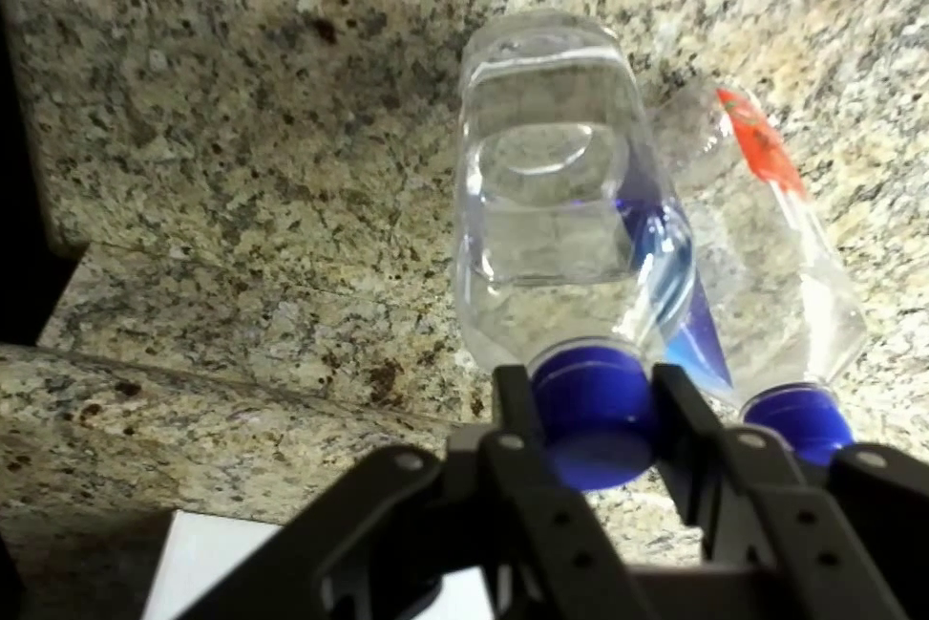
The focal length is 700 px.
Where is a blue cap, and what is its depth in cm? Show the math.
Position in the image: (592, 395)
Opposite edges: (581, 347), (614, 486)
Apparent size = √((614 - 581)² + (486 - 347)²) = 143 px
Real size ≈ 3.3 cm
Depth = focal length · real size / apparent size = 700 · 3.3 / 143 = 16.2 cm
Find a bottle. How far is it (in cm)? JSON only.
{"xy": [575, 273], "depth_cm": 18.2}
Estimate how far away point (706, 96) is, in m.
0.307
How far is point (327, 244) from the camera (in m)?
0.385
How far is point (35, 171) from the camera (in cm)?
35.4
